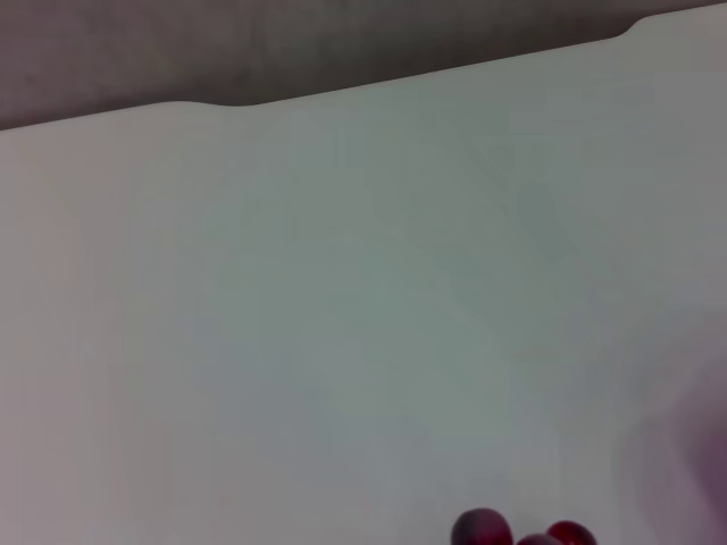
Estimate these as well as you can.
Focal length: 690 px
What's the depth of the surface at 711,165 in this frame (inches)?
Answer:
About 17.3 inches.
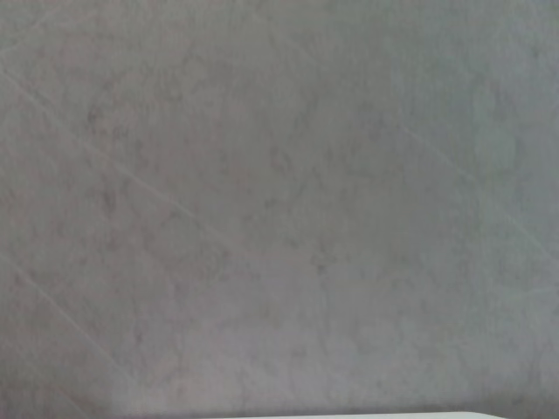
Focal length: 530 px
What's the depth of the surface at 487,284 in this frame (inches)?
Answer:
About 21.3 inches.
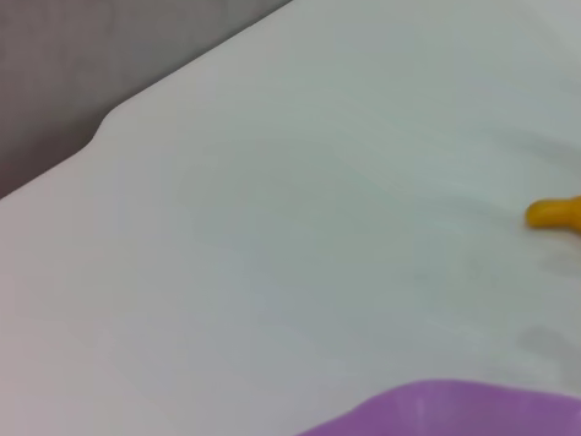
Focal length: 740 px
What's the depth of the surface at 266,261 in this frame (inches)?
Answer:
About 17.8 inches.
